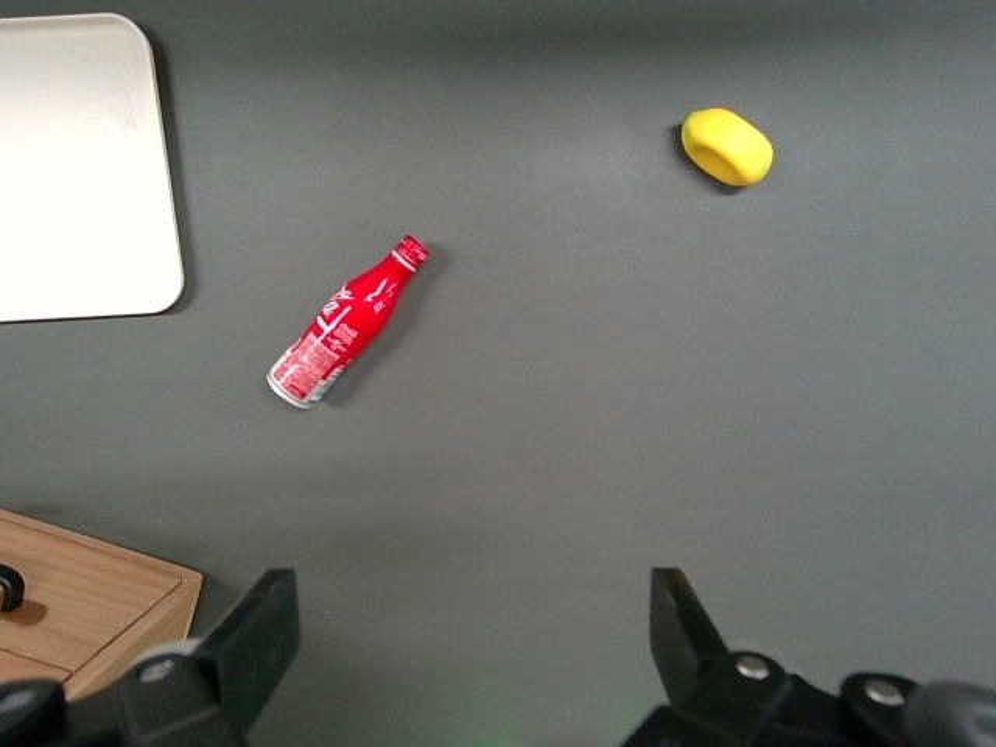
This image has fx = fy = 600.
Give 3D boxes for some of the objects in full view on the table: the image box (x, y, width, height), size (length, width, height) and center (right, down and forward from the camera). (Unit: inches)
- yellow object: [682, 107, 91, 80]; [3.2, 1.9, 2.0]; [7.9, -7.9, 20.9] in
- red bottle: [266, 237, 162, 172]; [7.3, 2.0, 2.0]; [-5.2, -1.9, 22.0] in

